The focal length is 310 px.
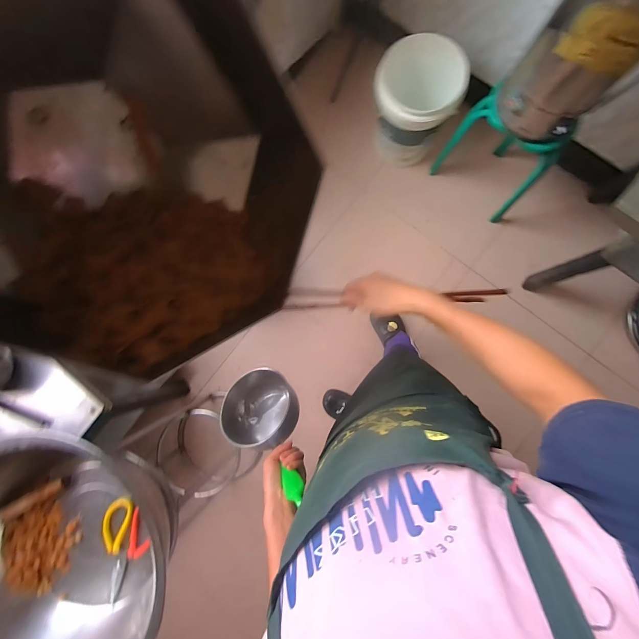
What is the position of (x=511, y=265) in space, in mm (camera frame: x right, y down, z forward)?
(811, -228, 1310)

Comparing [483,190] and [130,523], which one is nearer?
[130,523]

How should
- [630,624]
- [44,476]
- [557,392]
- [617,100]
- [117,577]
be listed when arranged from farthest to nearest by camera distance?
[617,100] → [44,476] → [117,577] → [557,392] → [630,624]

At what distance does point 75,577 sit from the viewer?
2.091 ft

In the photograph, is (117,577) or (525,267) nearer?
(117,577)

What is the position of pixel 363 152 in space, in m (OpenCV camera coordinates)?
(0.191, -0.730, 1.353)

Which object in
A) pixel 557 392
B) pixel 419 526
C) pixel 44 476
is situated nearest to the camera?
pixel 419 526

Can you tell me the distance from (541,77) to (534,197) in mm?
517

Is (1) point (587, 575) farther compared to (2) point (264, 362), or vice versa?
(2) point (264, 362)

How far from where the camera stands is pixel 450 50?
0.984 metres

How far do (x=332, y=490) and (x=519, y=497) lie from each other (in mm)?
153

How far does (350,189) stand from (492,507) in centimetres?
136.2

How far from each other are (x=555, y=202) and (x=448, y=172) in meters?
0.420

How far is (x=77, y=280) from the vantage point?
505 millimetres

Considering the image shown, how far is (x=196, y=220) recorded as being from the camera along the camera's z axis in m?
0.616

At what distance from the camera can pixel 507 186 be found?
1243 mm

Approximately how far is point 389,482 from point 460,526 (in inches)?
2.58

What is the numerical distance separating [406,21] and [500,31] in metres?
0.394

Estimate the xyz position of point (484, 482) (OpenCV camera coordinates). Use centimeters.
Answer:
(12.8, 12.6, 24.0)

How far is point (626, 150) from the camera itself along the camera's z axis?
3.524 feet

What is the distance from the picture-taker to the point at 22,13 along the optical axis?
40.3 cm

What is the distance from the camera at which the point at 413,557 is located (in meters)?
0.200

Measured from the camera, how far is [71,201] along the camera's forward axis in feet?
1.838
